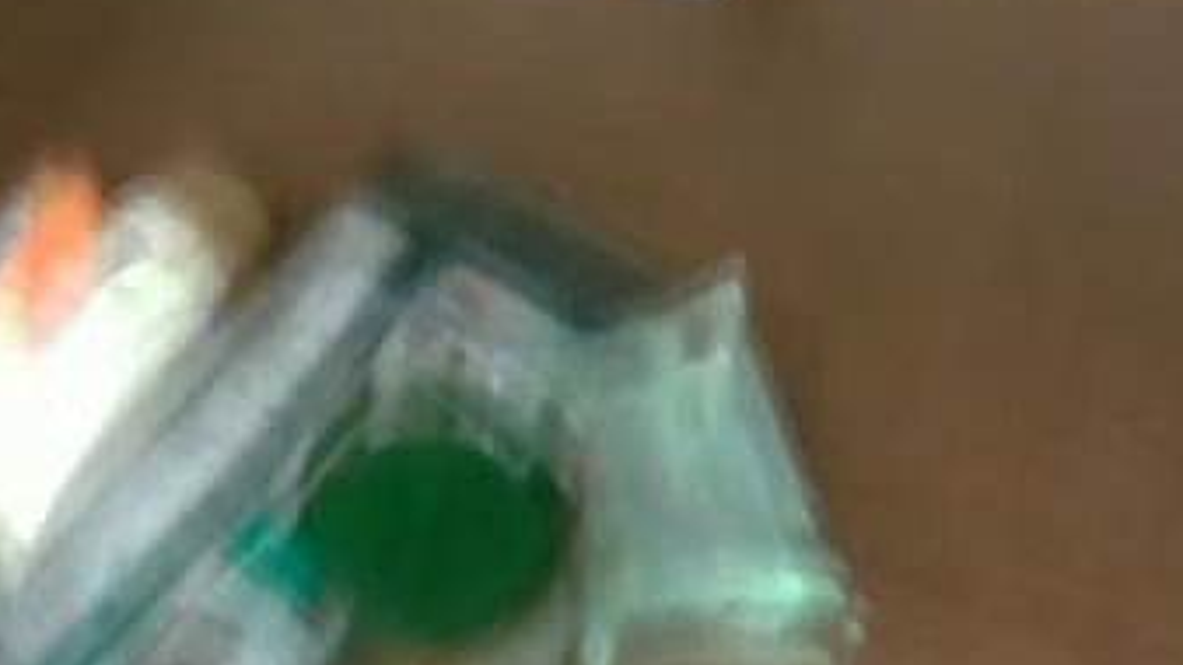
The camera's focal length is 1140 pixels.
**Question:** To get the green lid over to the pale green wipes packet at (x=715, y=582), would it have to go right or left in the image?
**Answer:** right

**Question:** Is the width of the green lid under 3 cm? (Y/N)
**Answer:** N.

